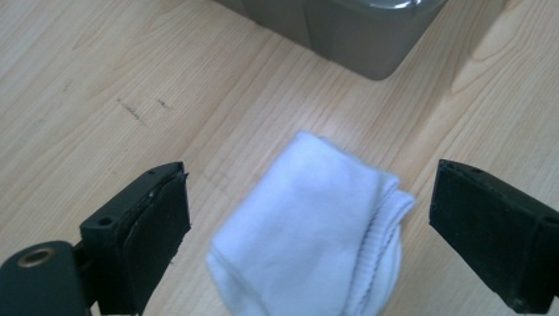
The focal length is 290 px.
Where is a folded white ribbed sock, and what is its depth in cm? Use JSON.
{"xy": [310, 231], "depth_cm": 14.5}
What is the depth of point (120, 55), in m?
0.243
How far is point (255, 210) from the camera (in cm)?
15.4
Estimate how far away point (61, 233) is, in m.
0.206
